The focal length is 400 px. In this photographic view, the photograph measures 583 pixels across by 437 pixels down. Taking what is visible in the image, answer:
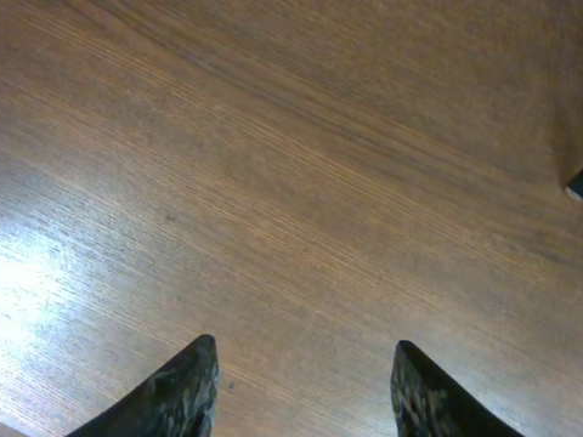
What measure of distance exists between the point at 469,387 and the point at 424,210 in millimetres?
126

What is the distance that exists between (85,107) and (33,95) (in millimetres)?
37

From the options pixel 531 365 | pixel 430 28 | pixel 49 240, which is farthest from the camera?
pixel 49 240

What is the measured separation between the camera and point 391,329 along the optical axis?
0.260 m

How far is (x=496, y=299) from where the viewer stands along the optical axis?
24.9 centimetres

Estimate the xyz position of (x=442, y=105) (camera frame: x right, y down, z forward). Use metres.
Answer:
(0.093, -0.070, 0.236)

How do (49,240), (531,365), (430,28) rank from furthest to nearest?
(49,240), (531,365), (430,28)

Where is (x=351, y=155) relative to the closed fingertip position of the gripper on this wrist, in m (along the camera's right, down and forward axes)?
(0.034, -0.073, 0.152)

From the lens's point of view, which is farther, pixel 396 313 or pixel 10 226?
pixel 10 226

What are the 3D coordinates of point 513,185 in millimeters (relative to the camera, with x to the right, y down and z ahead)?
(138, -21, 238)

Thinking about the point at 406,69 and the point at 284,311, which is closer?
the point at 406,69

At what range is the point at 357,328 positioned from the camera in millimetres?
263

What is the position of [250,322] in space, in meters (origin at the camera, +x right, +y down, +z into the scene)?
(-0.028, 0.071, 0.272)

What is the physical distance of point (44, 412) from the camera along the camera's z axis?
0.993 ft

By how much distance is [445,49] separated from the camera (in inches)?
9.12

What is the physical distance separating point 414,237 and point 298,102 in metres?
0.113

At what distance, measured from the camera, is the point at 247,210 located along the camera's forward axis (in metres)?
0.261

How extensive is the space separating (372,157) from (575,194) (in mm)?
127

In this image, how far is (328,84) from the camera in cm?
24.3

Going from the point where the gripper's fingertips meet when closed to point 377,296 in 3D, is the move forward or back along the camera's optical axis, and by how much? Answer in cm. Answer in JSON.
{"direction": "forward", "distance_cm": 16.3}

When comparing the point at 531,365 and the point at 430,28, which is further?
the point at 531,365

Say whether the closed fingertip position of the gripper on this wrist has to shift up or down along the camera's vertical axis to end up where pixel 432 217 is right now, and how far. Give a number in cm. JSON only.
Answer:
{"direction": "up", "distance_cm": 3.4}

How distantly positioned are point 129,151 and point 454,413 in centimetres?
25.5

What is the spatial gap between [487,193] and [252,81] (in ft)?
0.536

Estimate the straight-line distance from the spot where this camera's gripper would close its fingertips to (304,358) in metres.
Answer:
0.187

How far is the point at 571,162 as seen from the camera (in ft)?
0.759

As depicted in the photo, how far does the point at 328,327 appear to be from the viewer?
0.266 m
